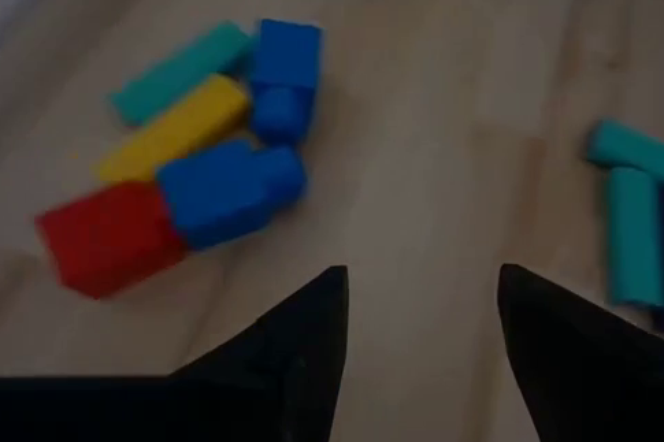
### From the camera's view, which way would the red block at (112, 240) have to be slid to move it toward the gripper, left or right?
right

### If the items were numbered upward starting from the bottom of the picture, which of the red block at (112, 240) or the long yellow block at (200, 118) gets the smaller number?
the red block

### If the gripper sweeps from the far left of the camera view to the far right, does it pass the long yellow block at (200, 118) before or after passing its current position?
before

